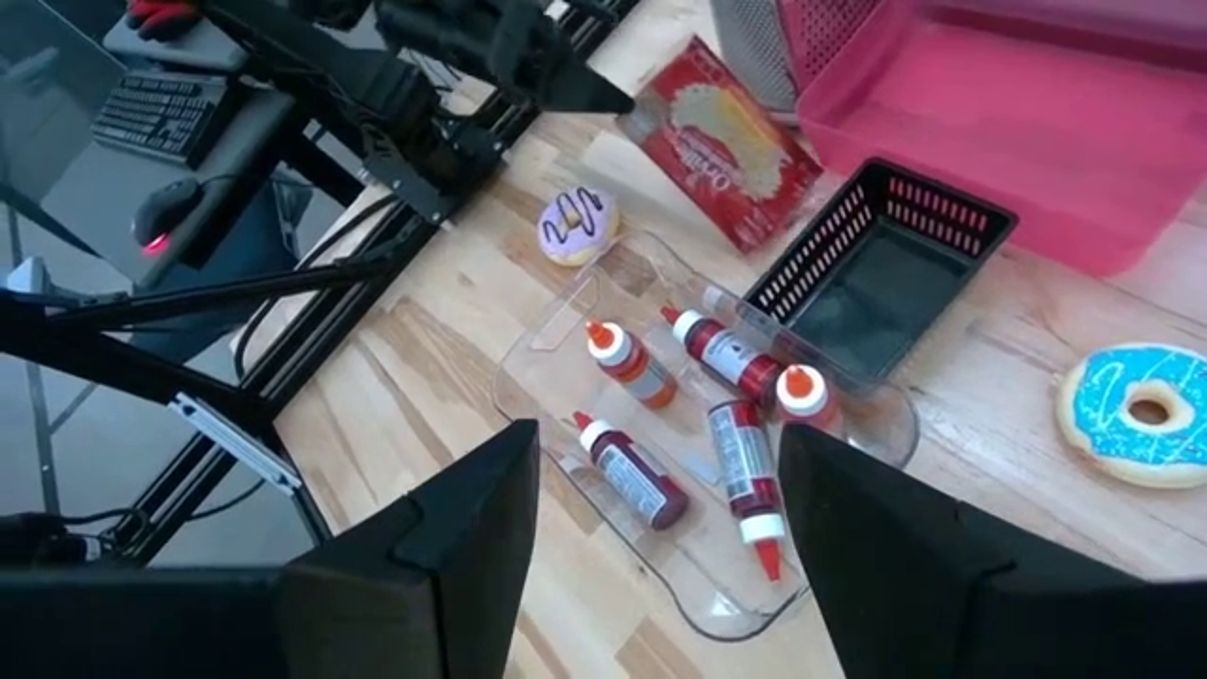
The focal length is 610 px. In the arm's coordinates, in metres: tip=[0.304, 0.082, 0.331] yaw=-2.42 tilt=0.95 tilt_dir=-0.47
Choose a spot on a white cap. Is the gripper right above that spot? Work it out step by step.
White cap: at (806, 406)
Where the gripper would land: (871, 607)
Gap right in the image: about -0.007 m
Gap up in the image: about 0.098 m
Image right, in the arm's axes = (cos(yaw), sin(yaw)) = (cos(-2.42), sin(-2.42)) = (-0.751, -0.661)
Image up, in the arm's axes = (-sin(yaw), cos(yaw)) = (0.661, -0.751)
Move = gap right * image right + gap up * image up = -0.007 * (-0.751, -0.661) + 0.098 * (0.661, -0.751) = (0.070, -0.069) m
Target = tip + move = (0.304, 0.082) + (0.070, -0.069) = (0.374, 0.013) m
Distance to move = sqrt(0.070^2 + (-0.069)^2) = 0.098 m
Lined up (within 0.02 m)? 0.098 >= 0.02, so no
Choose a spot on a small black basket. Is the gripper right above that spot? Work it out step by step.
Small black basket: at (891, 251)
Where the gripper would land: (871, 607)
Gap right in the image: about 0.061 m
Gap up in the image: about 0.248 m
Image right, in the arm's axes = (cos(yaw), sin(yaw)) = (cos(-2.42), sin(-2.42)) = (-0.751, -0.661)
Image up, in the arm's axes = (-sin(yaw), cos(yaw)) = (0.661, -0.751)
Move = gap right * image right + gap up * image up = 0.061 * (-0.751, -0.661) + 0.248 * (0.661, -0.751) = (0.118, -0.227) m
Target = tip + move = (0.304, 0.082) + (0.118, -0.227) = (0.422, -0.145) m
Distance to move = sqrt(0.118^2 + (-0.227)^2) = 0.256 m
Lined up (within 0.02 m)? 0.256 >= 0.02, so no
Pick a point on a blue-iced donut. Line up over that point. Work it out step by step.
Blue-iced donut: at (1134, 378)
Where the gripper would land: (871, 607)
Gap right in the image: about 0.163 m
Gap up in the image: about 0.111 m
Image right, in the arm's axes = (cos(yaw), sin(yaw)) = (cos(-2.42), sin(-2.42)) = (-0.751, -0.661)
Image up, in the arm's axes = (-sin(yaw), cos(yaw)) = (0.661, -0.751)
Move = gap right * image right + gap up * image up = 0.163 * (-0.751, -0.661) + 0.111 * (0.661, -0.751) = (-0.049, -0.191) m
Target = tip + move = (0.304, 0.082) + (-0.049, -0.191) = (0.255, -0.109) m
Distance to move = sqrt((-0.049)^2 + (-0.191)^2) = 0.197 m
Lined up before moving (within 0.02 m)? 0.197 >= 0.02, so no
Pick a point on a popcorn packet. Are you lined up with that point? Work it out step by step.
Popcorn packet: at (727, 153)
Where the gripper would land: (871, 607)
Gap right in the image: about -0.040 m
Gap up in the image: about 0.333 m
Image right, in the arm's axes = (cos(yaw), sin(yaw)) = (cos(-2.42), sin(-2.42)) = (-0.751, -0.661)
Image up, in the arm's axes = (-sin(yaw), cos(yaw)) = (0.661, -0.751)
Move = gap right * image right + gap up * image up = -0.040 * (-0.751, -0.661) + 0.333 * (0.661, -0.751) = (0.250, -0.224) m
Target = tip + move = (0.304, 0.082) + (0.250, -0.224) = (0.554, -0.142) m
Distance to move = sqrt(0.250^2 + (-0.224)^2) = 0.336 m
Lined up (within 0.02 m)? 0.336 >= 0.02, so no
